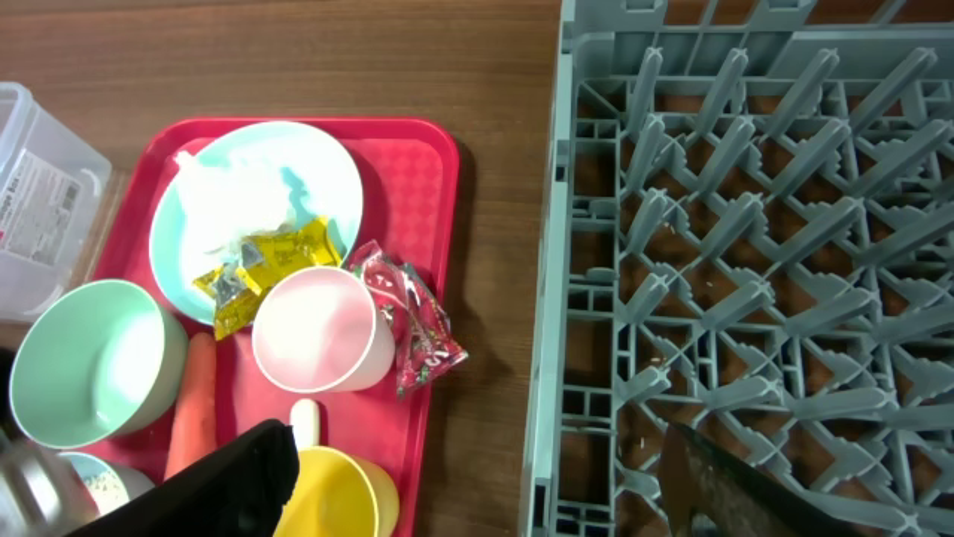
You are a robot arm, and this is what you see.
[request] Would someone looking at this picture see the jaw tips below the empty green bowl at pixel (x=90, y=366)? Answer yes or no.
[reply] Yes.
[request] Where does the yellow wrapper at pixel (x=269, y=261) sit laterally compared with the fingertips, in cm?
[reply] 14.3cm to the left.
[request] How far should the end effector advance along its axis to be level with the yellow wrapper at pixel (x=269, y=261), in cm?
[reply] 23.5cm.
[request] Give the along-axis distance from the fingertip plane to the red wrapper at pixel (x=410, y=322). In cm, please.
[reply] 21.1cm.
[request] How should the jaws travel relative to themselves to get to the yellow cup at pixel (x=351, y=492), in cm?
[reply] 8.2cm to the left / 19.9cm down / 15.7cm forward.
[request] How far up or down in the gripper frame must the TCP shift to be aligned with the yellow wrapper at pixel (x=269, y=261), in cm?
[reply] 6.5cm down.
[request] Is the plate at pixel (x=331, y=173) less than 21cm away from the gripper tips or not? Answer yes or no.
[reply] No.
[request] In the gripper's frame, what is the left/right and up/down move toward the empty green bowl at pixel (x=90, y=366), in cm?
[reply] 30.6cm to the left / 15.9cm down.
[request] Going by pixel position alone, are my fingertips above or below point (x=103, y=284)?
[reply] Below.
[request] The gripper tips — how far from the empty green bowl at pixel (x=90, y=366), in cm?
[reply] 42.0cm.
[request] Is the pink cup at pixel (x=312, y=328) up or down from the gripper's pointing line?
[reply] Down.
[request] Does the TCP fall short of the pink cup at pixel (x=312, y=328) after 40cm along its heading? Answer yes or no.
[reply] No.
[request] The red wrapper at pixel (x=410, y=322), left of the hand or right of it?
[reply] Left.
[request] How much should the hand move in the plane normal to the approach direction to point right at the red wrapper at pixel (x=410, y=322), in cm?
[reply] 4.3cm to the left / 10.0cm down.
